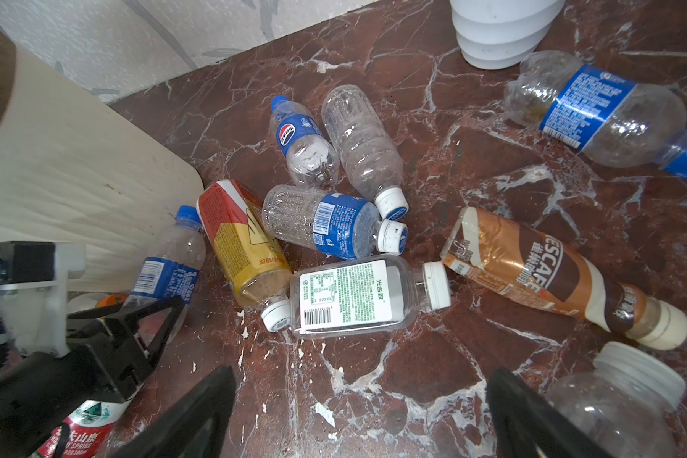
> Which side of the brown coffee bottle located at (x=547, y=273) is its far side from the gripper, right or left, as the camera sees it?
Right
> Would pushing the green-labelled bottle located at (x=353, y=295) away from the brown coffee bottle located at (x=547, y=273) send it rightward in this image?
No
